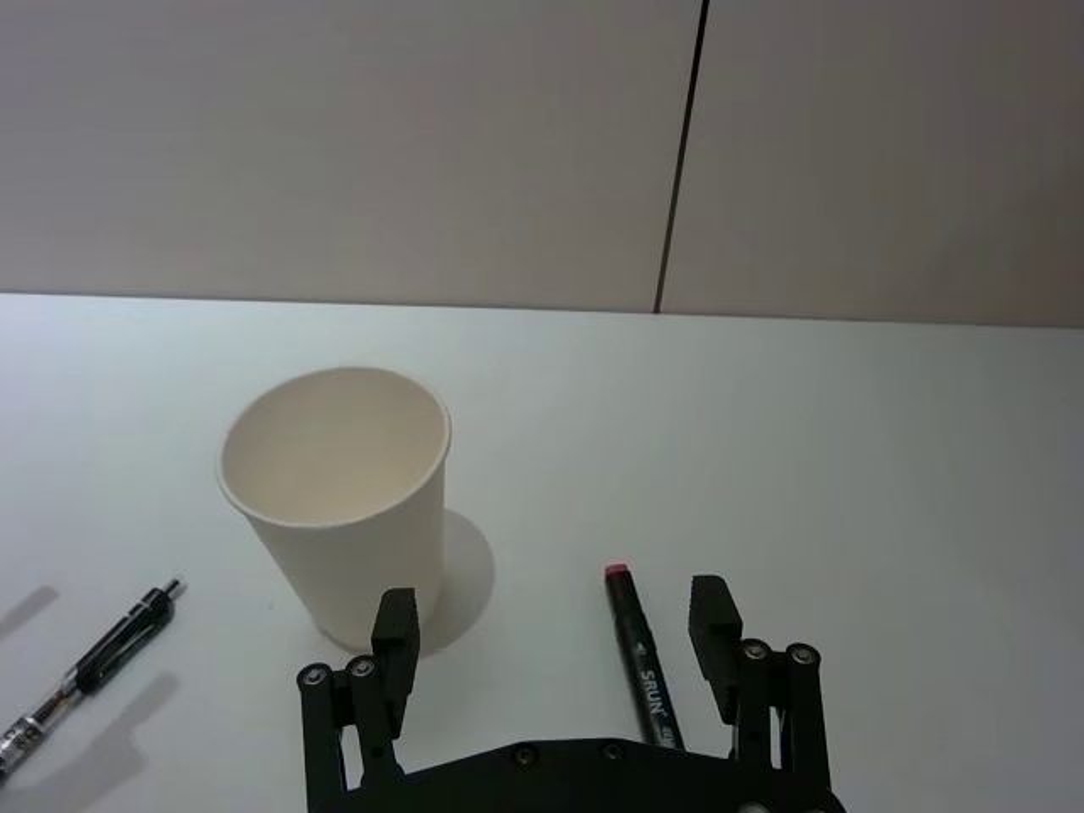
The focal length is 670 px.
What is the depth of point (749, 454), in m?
0.41
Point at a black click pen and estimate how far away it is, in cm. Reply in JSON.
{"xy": [85, 678], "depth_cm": 29.9}
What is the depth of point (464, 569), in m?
0.36
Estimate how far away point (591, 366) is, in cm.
47.1
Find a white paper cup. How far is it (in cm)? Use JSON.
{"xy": [337, 492], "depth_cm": 31.8}
